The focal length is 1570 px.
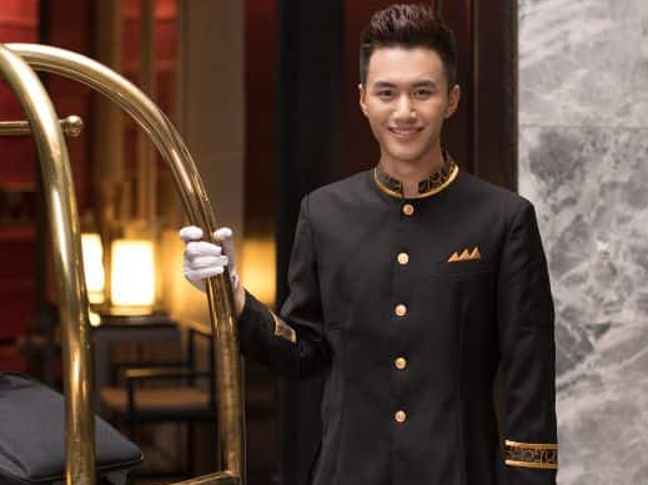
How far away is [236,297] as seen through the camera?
2449 mm

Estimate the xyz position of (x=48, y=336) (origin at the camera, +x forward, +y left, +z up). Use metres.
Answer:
(8.26, 1.43, -0.49)

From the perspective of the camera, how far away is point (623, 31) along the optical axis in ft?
12.6

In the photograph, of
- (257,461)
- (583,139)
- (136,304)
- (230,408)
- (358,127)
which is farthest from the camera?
(136,304)

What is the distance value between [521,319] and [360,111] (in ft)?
9.11

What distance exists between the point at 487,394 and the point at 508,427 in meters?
0.07

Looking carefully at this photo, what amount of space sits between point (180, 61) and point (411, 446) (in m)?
5.95

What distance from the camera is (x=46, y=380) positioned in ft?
26.7

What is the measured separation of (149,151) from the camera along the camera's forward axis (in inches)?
334

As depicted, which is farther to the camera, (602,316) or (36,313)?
(36,313)

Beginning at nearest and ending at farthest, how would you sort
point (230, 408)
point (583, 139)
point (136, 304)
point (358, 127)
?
1. point (230, 408)
2. point (583, 139)
3. point (358, 127)
4. point (136, 304)

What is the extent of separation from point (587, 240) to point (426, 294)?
1.41 meters

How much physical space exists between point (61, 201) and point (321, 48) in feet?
14.0

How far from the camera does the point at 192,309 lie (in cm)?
780

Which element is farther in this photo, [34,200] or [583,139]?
[34,200]

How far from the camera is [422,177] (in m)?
2.55

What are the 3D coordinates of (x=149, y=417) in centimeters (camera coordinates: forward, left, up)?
(685, 76, -76)

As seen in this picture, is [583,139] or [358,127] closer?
[583,139]

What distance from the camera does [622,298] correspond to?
151 inches

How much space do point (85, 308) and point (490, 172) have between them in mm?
1986

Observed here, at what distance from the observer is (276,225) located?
6.19 m

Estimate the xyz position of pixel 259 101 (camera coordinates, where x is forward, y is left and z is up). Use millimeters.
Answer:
(6463, 264, 575)

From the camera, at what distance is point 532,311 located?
2497 millimetres
